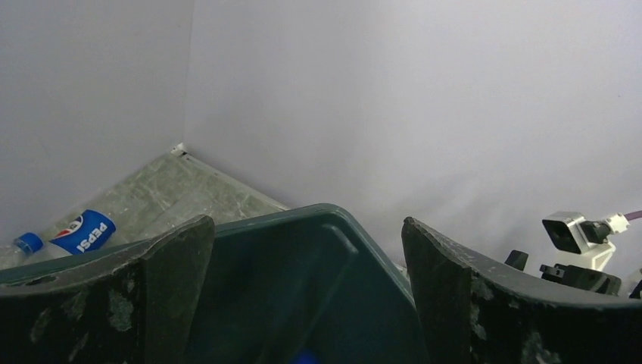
sensor-to-pixel column 584, row 183 distance	22.0 in
pixel column 75, row 42 distance to camera	17.3 in
dist pixel column 216, row 208 to pixel column 70, row 58	13.9 in
lens-to-pixel column 127, row 313 distance	3.3 in
